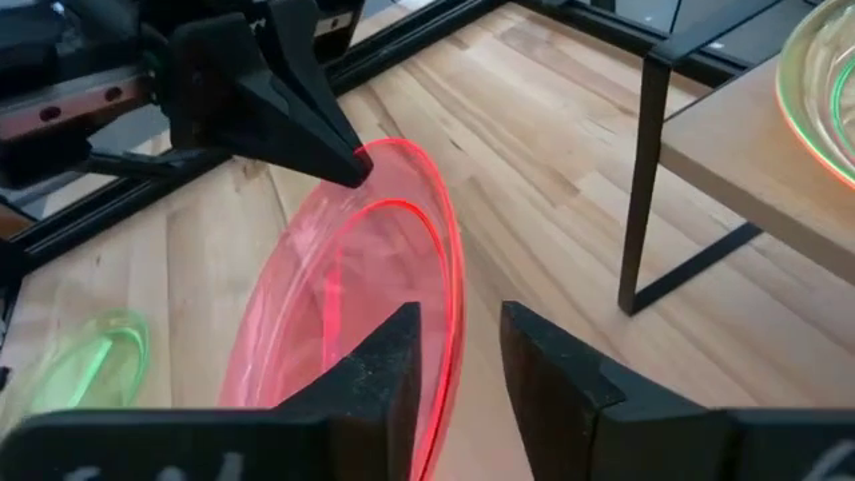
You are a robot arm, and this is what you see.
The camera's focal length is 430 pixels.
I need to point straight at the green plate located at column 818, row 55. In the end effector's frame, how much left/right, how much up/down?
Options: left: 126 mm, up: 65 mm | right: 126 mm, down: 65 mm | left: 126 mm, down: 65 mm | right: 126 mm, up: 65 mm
right: 126 mm, up: 65 mm
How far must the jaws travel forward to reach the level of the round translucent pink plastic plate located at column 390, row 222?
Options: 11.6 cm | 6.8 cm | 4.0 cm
6.8 cm
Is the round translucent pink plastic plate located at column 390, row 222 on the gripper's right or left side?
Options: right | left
left
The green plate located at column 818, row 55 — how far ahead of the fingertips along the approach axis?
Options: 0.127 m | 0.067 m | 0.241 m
0.067 m
